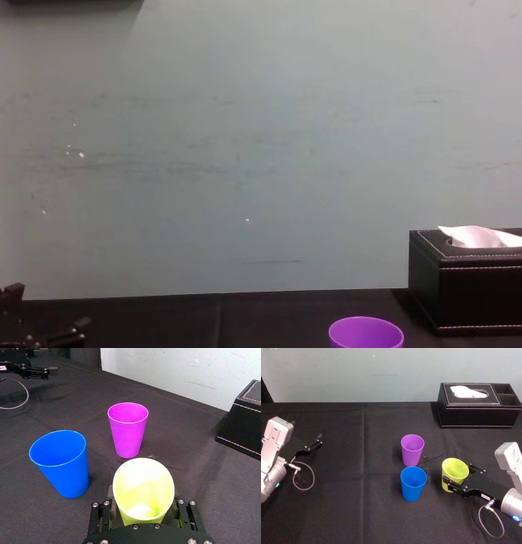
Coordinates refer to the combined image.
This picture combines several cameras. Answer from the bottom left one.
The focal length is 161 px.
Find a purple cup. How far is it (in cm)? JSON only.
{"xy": [127, 429], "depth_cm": 23.4}
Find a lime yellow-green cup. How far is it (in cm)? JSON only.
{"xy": [143, 491], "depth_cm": 19.0}
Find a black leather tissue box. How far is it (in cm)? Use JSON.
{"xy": [244, 421], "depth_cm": 27.8}
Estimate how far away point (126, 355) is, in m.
0.857
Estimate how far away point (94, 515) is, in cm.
14.7
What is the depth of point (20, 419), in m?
0.370
